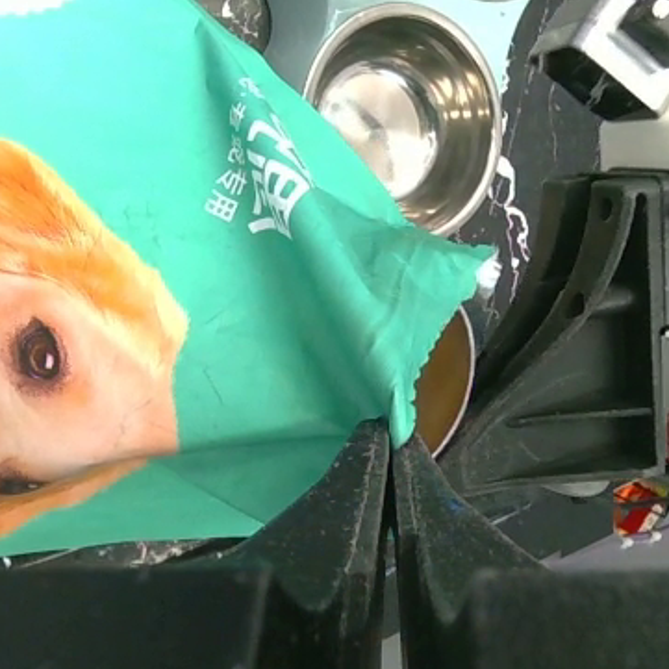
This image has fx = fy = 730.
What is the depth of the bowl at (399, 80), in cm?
42.9
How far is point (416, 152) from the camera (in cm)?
46.1
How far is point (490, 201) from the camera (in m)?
0.519
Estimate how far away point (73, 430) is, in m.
0.159
